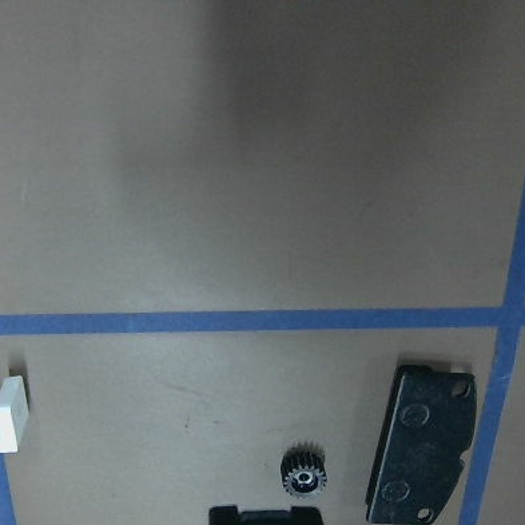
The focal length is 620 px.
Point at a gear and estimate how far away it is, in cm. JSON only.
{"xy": [302, 470], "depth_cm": 30.1}
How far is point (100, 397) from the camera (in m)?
0.293
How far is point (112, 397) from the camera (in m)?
0.293
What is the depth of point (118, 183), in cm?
24.9
